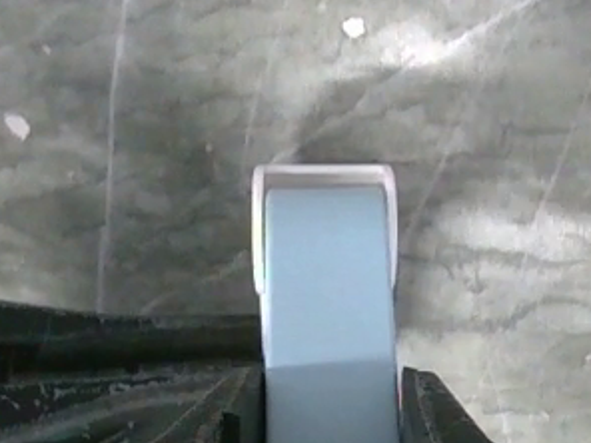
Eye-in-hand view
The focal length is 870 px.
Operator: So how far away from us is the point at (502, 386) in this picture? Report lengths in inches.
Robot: 7.8
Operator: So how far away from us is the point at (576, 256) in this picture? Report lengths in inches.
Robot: 6.8
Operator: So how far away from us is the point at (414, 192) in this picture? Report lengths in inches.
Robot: 7.2
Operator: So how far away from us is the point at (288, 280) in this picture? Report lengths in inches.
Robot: 5.4
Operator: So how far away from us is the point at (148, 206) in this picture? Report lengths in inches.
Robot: 8.6
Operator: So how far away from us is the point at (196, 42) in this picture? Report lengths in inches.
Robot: 7.4
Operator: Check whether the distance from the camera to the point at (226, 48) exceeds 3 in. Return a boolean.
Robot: True
